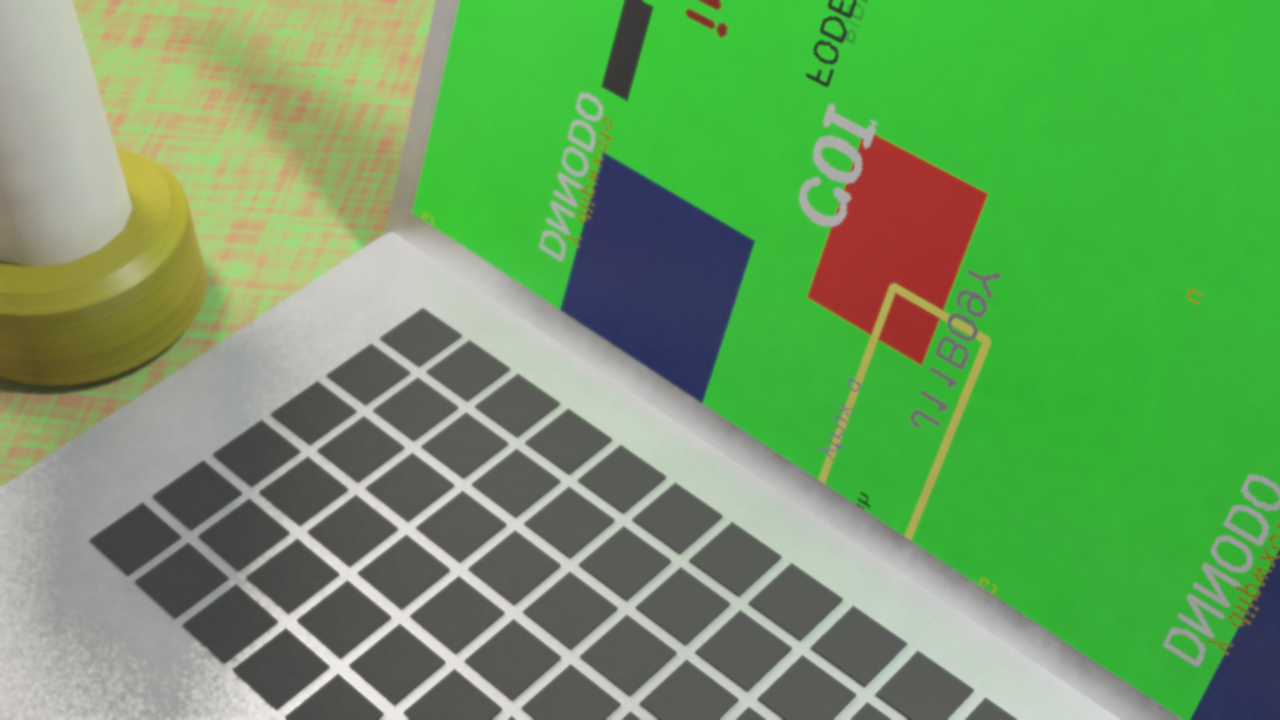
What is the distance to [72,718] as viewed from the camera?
0.404 metres

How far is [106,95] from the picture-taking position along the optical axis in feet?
1.925

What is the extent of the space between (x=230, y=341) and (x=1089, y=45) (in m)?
0.245

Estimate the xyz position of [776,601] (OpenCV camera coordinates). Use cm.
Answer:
(3.2, 5.7, 42.2)

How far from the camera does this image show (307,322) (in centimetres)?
49.3

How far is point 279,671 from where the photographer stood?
0.411 metres

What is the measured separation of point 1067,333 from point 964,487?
4.7 centimetres

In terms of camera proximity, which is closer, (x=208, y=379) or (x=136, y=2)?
(x=208, y=379)

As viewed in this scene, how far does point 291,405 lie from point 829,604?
0.500ft

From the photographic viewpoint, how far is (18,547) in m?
0.439

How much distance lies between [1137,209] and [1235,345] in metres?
0.034

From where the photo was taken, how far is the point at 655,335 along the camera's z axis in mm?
462

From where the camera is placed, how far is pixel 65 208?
46.7cm

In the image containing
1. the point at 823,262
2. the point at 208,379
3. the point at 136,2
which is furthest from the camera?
the point at 136,2

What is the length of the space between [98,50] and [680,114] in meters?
0.257

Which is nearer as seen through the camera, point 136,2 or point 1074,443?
point 1074,443

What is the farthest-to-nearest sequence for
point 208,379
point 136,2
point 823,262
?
point 136,2, point 208,379, point 823,262

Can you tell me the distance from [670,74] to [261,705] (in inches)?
7.11

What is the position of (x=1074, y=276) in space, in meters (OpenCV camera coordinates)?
(0.094, -0.018, 0.383)

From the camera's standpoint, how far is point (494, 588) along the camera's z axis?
0.427 m

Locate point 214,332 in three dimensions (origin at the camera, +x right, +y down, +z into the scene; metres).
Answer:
(-0.122, -0.008, 0.508)

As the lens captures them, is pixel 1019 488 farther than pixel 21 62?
No

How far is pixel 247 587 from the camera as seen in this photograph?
0.429 metres
